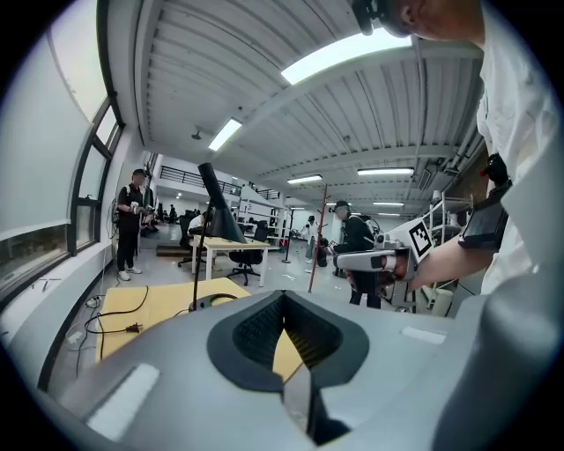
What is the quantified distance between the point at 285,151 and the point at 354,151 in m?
1.607

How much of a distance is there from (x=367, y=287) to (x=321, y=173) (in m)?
4.176

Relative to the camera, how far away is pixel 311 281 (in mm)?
1702

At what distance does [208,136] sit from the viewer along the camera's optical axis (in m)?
2.448

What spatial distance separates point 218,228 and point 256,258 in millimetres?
1948

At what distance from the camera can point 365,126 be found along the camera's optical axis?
5.494 ft

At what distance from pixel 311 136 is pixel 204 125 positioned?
216.0 cm

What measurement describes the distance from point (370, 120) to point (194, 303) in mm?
2802

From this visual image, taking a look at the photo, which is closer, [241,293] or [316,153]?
[241,293]

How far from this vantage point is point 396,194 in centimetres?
408.3

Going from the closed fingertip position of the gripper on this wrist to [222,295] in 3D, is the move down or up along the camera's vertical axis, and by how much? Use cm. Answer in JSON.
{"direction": "down", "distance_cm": 25.6}

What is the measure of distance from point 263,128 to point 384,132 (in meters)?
2.212

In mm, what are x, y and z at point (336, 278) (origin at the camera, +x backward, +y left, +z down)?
(-2942, -1325, 1275)

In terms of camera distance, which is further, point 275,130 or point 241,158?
point 241,158

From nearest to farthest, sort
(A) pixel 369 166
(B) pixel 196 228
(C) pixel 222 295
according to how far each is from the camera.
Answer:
(C) pixel 222 295, (B) pixel 196 228, (A) pixel 369 166

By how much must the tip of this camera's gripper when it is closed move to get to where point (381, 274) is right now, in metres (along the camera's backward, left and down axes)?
(-0.103, -0.185, 0.040)

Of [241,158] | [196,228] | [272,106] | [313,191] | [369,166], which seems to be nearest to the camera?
[272,106]

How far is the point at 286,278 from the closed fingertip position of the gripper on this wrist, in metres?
2.765

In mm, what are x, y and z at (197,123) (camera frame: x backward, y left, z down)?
(-1975, 1643, -2024)

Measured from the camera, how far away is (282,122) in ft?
6.613

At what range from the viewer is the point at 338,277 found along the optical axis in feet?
9.856

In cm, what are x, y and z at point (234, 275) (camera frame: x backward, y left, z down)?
(-238.7, 88.9, 94.8)

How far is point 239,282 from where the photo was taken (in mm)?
2145

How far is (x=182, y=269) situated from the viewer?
2.203 metres

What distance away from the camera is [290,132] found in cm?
226.9

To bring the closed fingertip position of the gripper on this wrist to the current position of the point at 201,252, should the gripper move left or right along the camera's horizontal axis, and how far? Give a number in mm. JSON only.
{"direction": "left", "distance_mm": 272}

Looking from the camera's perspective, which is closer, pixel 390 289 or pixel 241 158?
pixel 390 289
